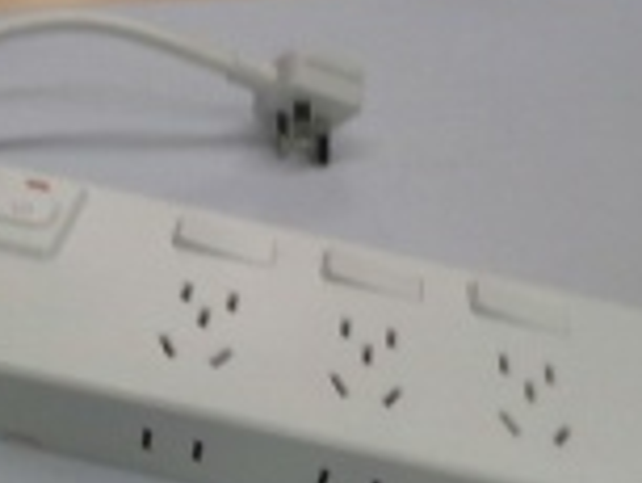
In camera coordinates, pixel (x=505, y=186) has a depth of 38.9 cm.
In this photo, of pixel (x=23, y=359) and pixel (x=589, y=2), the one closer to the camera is pixel (x=23, y=359).
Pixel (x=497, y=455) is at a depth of 22.2 cm.
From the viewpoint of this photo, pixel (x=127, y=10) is 45.8 cm away.
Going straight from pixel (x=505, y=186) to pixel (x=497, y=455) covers 18.5 cm.
